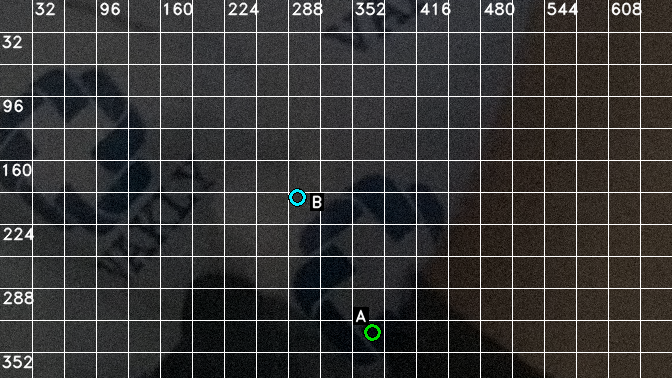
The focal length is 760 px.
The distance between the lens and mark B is 96 mm.
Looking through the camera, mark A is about 95 mm away.
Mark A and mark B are 19 mm apart.
